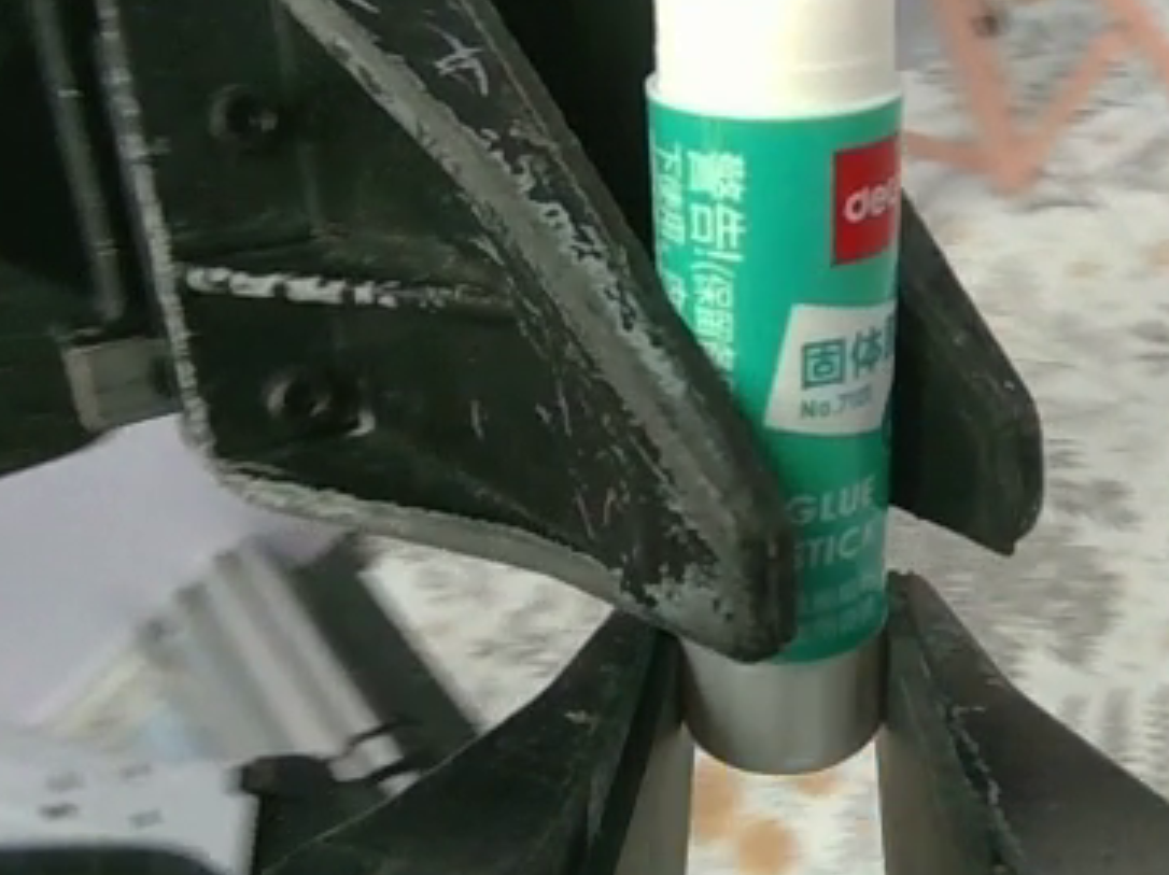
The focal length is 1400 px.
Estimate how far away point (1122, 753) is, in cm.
55.5
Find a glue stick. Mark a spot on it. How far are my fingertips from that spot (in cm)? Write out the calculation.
Where the fingertips would meet: at (783, 608), depth ≈ 14.9 cm
Glue stick: at (773, 95), depth ≈ 10.0 cm
Forward = object depth − fingertip depth = 10.0 − 14.9 = -4.9 cm
Right of the fingertips ≈ 0.0 cm
Down from the fingertips ≈ -4.3 cm
Straight-line distance = √(forward² + right² + down²) = √((-4.9)² + 0.0² + (-4.3)²) = 6.5 cm
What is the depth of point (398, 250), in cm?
13.5
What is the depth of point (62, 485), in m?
0.749
